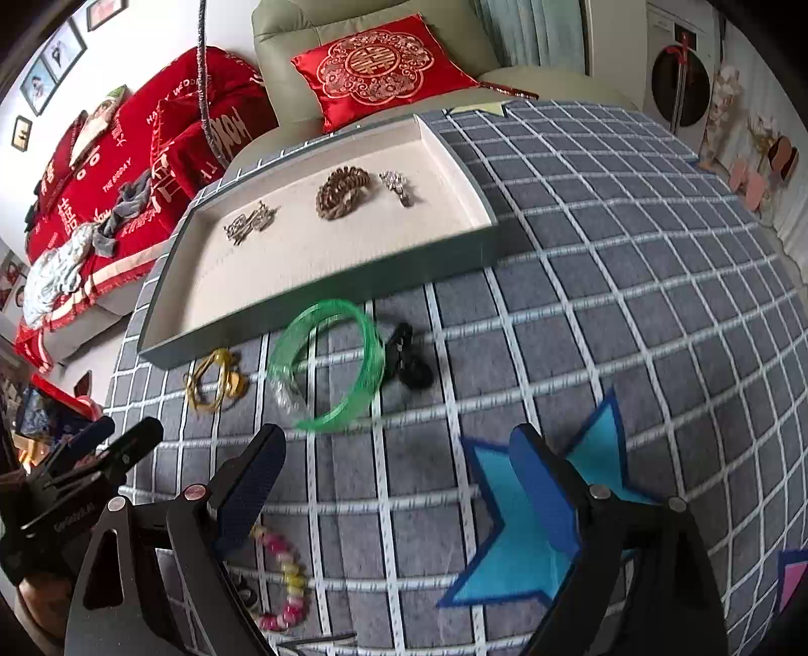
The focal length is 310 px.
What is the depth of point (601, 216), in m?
0.187
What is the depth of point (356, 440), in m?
0.158
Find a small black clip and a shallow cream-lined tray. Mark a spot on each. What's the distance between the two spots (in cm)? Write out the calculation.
Small black clip: pixel (405, 365), depth ~ 15.6 cm
Shallow cream-lined tray: pixel (220, 292), depth ~ 24.3 cm
Difference in the image plane ~ 17.0 cm
Depth difference = 24.3 - 15.6 = 8.7 cm
Distance = sqrt(difference in the image plane**2 + depth difference**2) = sqrt(17.0**2 + 8.7**2) = 19.1 cm
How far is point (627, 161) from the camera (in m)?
0.212
